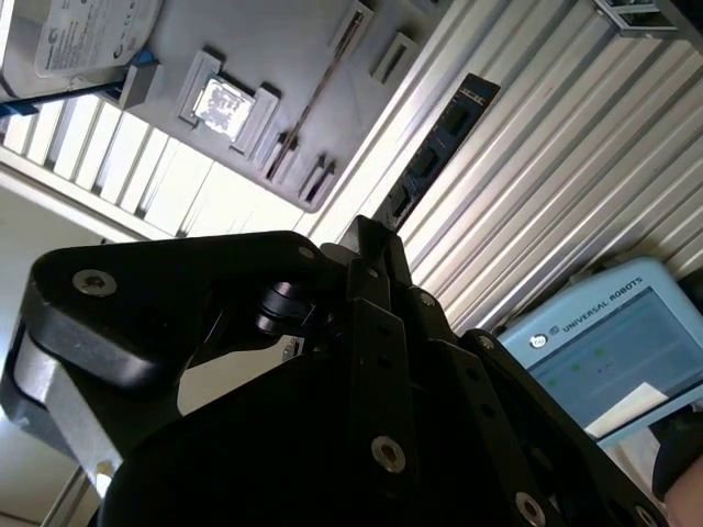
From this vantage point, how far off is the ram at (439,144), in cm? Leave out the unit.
14.4

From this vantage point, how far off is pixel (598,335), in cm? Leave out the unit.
41.2

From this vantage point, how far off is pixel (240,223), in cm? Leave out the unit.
39.2

